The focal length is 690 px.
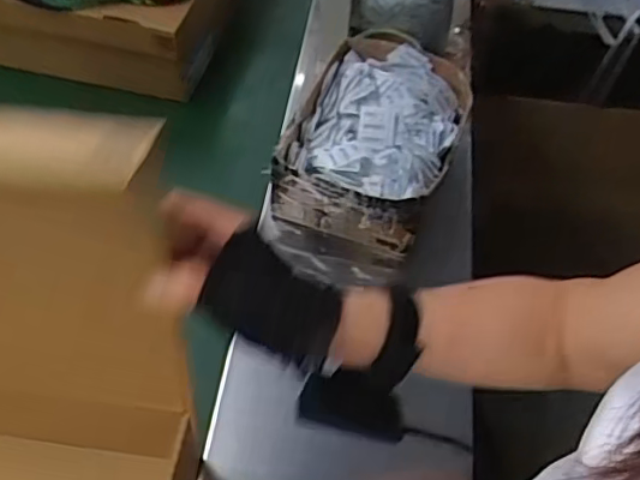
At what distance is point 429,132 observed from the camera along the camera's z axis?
0.764 m

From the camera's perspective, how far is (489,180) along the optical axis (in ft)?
4.601

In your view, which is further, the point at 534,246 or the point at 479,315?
the point at 534,246

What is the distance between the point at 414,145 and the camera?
75.4 centimetres

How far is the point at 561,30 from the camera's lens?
107.9 centimetres

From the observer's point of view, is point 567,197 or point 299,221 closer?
point 299,221

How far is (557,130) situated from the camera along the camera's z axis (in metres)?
1.310

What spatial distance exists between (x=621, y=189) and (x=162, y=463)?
122.1cm

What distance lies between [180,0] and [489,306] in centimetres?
59.5

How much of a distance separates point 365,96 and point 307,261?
202 millimetres

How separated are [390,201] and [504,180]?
80.1 cm

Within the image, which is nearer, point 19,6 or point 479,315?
point 479,315

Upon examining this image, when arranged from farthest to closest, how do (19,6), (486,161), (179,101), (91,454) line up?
(486,161)
(179,101)
(19,6)
(91,454)

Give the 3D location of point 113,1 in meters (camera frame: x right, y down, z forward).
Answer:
(-0.249, -0.287, 0.829)

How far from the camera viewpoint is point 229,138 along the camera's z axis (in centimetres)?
99.6

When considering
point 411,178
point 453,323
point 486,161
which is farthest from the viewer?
point 486,161

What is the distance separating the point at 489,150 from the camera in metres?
1.324

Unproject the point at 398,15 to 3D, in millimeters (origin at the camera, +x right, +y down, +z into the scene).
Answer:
(99, -287, 878)

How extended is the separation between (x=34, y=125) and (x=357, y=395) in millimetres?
258

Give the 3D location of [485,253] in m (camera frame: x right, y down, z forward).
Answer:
(0.382, 0.032, 1.591)

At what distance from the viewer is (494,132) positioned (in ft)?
4.171

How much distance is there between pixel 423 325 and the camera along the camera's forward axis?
0.462 m

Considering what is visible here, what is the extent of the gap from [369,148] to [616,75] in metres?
0.579
